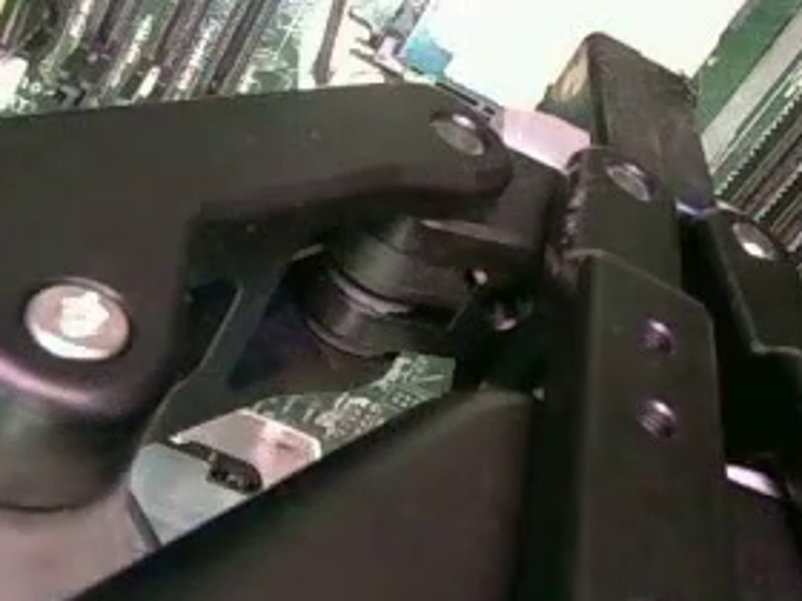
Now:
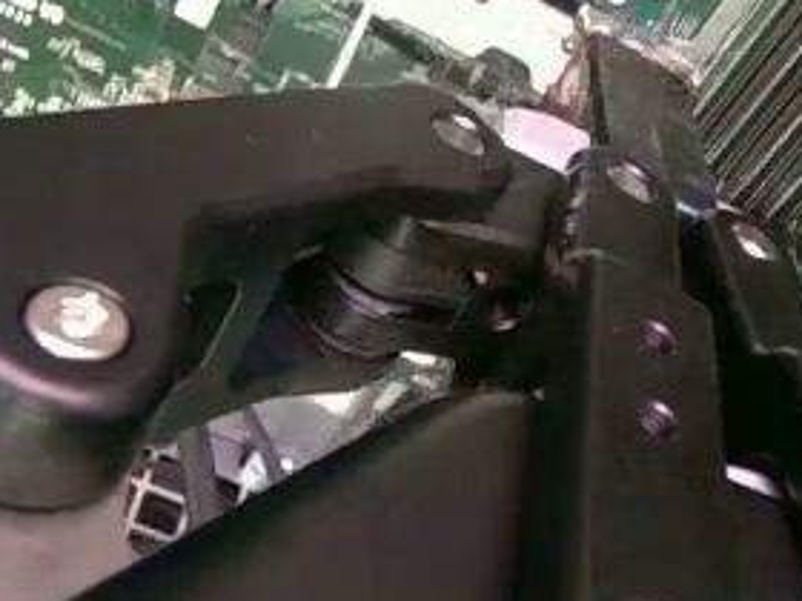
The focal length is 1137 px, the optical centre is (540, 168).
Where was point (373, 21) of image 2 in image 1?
hidden
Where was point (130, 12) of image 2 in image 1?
hidden
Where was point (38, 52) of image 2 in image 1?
out of view
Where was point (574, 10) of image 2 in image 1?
hidden
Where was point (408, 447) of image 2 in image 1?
on the gripper
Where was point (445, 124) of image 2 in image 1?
on the gripper
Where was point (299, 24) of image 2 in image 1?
hidden
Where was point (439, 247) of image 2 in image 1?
on the gripper
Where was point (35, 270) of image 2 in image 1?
on the gripper
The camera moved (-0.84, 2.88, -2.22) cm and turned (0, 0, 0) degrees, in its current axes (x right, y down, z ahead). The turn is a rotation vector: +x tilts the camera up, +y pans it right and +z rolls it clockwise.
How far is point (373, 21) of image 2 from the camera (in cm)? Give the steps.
Same point in image 1: hidden, so can't triangulate
Depth by eye: about 23.6 cm
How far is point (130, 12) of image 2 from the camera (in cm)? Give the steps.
Same point in image 1: hidden, so can't triangulate
Depth by eye: about 23.5 cm
